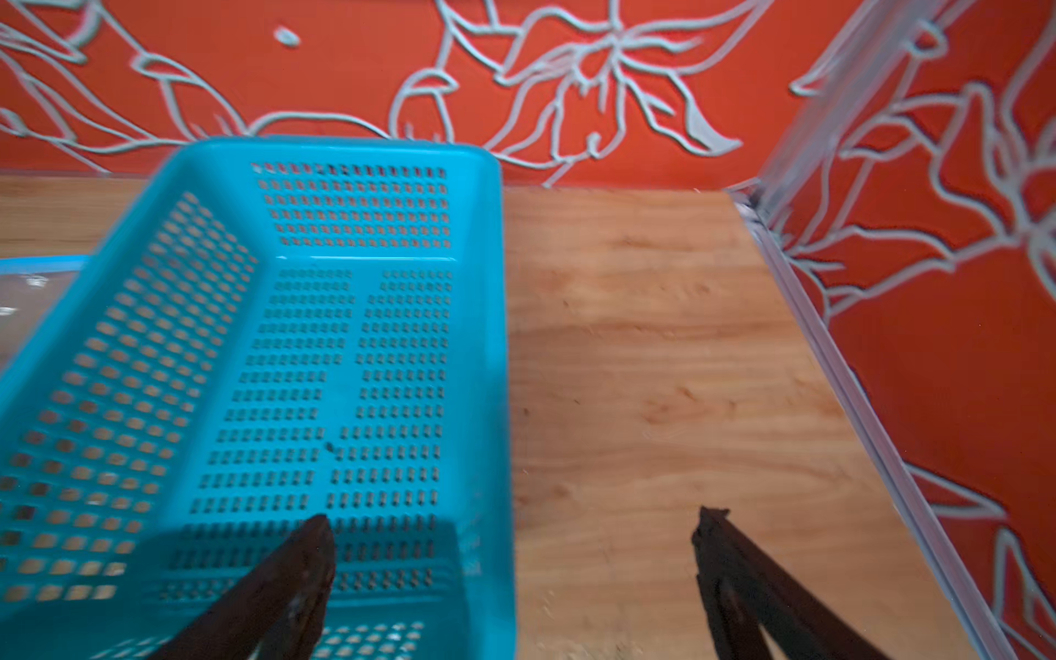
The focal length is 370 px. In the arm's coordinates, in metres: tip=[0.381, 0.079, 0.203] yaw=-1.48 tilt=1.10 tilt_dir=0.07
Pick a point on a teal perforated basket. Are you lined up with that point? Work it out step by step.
Teal perforated basket: pixel (286, 342)
Where the gripper would land if it went straight down: (506, 562)
Offset right in the image ≈ -0.193 m
Offset up in the image ≈ 0.165 m
Image right, in the arm's axes = (cos(yaw), sin(yaw)) = (cos(-1.48), sin(-1.48)) = (0.091, -0.996)
Image up, in the arm's axes = (-sin(yaw), cos(yaw)) = (0.996, 0.091)
Move = offset right * image right + offset up * image up = -0.193 * (0.091, -0.996) + 0.165 * (0.996, 0.091) = (0.147, 0.207) m
Target = tip + move = (0.381, 0.079) + (0.147, 0.207) = (0.528, 0.286) m
Distance to move = sqrt(0.147^2 + 0.207^2) = 0.254 m
Lined up (within 0.02 m)? 0.254 >= 0.02, so no
